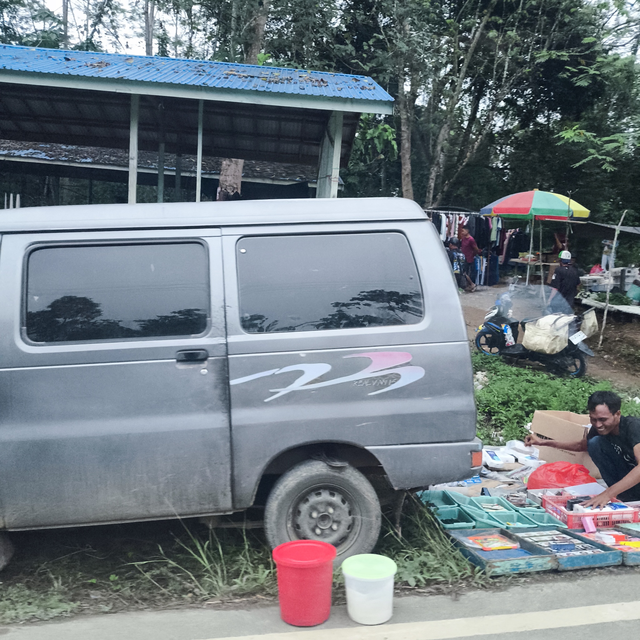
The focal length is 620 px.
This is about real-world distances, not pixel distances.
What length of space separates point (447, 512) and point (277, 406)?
1.77 metres

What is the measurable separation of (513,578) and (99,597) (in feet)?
7.59

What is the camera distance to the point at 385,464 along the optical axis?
3459mm

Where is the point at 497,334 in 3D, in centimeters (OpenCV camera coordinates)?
(279, 23, 977)

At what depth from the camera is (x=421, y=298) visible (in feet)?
11.6

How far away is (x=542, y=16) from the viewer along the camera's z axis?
1892cm

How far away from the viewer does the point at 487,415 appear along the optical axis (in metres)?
7.12

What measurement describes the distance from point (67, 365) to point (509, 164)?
2109 cm

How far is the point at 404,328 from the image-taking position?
347 cm

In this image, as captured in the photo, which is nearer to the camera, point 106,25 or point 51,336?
point 51,336

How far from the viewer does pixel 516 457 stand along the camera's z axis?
19.6ft

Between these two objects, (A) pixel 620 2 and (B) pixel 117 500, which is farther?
(A) pixel 620 2

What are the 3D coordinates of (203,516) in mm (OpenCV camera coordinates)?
(-651, 1097, 3477)

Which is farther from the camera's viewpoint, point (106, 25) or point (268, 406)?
point (106, 25)

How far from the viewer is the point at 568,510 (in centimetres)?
436

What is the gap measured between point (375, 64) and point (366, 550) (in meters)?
16.2

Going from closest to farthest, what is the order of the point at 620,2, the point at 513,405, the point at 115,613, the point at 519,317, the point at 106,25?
the point at 115,613, the point at 513,405, the point at 519,317, the point at 620,2, the point at 106,25

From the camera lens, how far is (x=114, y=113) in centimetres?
817

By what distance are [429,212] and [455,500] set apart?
13200 mm

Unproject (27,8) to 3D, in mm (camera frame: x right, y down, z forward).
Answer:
(-11924, -12702, 25359)

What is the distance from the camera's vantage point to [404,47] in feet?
54.3

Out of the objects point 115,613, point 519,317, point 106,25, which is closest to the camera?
point 115,613

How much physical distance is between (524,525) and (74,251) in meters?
3.40
